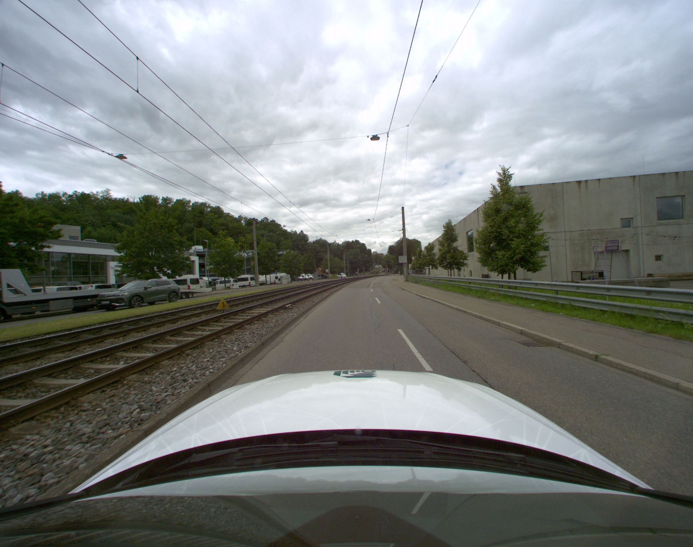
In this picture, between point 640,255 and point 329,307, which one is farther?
point 640,255

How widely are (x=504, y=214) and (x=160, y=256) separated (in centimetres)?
2835

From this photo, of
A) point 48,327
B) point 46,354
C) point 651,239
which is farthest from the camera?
point 651,239

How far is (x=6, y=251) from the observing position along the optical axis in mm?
14776

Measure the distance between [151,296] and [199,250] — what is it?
190 feet

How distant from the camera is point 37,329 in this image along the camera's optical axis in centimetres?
769

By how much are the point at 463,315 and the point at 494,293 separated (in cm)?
541

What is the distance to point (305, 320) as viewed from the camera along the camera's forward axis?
8.42m

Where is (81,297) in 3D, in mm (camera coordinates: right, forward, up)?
(-15902, 15259, -1457)

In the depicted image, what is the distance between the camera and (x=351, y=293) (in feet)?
66.7

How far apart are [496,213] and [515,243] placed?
8.38 feet

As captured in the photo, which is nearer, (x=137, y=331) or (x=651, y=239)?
(x=137, y=331)

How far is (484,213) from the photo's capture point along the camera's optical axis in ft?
50.3

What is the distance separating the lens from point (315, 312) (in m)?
10.3

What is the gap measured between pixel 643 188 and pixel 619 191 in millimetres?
1481

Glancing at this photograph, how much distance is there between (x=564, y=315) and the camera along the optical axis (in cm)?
767

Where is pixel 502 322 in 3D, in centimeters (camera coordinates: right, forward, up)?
(430, 736, -142)

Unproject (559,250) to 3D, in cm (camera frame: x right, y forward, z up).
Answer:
(1542, 1925, 155)

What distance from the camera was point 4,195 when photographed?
15.5 metres

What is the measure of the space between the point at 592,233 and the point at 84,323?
94.6ft

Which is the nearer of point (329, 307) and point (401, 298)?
point (329, 307)

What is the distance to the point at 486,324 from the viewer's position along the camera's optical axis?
24.8ft

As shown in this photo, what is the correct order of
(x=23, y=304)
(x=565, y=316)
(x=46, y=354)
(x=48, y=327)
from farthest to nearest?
(x=23, y=304)
(x=48, y=327)
(x=565, y=316)
(x=46, y=354)
